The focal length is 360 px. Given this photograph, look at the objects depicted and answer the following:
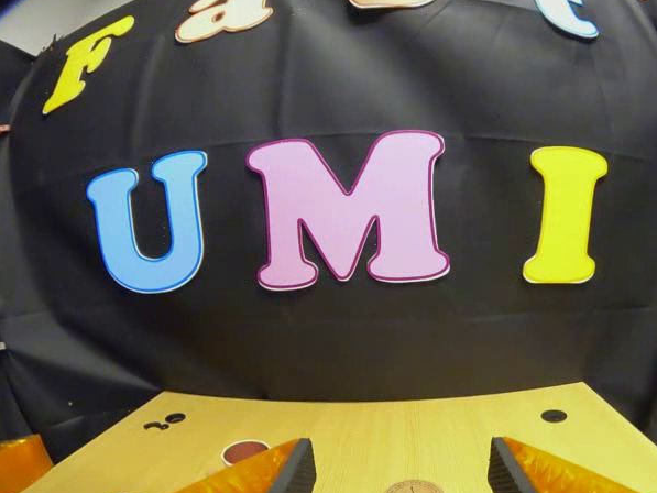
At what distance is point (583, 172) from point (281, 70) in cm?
61.6

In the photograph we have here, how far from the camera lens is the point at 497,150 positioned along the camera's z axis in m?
0.577

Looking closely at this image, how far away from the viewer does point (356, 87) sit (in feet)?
1.946

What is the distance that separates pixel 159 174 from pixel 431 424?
767 millimetres

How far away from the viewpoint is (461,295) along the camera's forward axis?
0.627 metres

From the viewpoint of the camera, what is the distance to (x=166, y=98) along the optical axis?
630mm

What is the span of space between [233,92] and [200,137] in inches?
4.46

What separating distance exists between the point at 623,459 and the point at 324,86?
89.4cm

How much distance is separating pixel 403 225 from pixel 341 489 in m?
0.510

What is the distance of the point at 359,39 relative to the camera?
1.905 ft

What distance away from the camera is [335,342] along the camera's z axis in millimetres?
681

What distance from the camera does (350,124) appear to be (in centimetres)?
60.3

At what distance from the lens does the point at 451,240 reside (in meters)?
0.615

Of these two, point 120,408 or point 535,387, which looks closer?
point 535,387

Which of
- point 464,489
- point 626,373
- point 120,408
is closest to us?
point 464,489

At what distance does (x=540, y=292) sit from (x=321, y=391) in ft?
1.707

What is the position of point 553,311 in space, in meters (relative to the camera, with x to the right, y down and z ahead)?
(0.449, 0.140, 0.599)

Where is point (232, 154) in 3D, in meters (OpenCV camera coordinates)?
(-0.182, -0.197, 0.631)

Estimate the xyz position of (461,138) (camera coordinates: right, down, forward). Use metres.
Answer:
(0.231, -0.231, 0.587)

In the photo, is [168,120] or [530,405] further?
[168,120]

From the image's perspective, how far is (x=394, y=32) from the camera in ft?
1.873

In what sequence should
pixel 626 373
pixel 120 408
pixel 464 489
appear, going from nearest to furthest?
pixel 464 489, pixel 626 373, pixel 120 408

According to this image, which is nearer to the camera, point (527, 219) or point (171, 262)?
point (527, 219)
